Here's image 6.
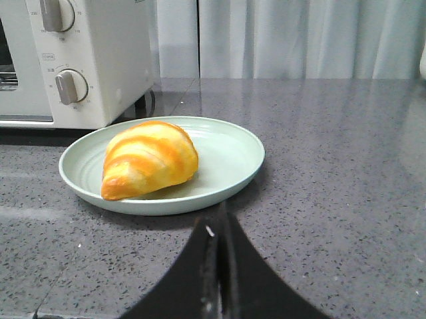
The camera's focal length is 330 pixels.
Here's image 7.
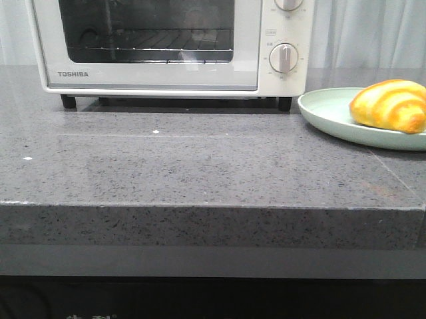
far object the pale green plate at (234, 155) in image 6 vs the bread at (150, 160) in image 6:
The pale green plate
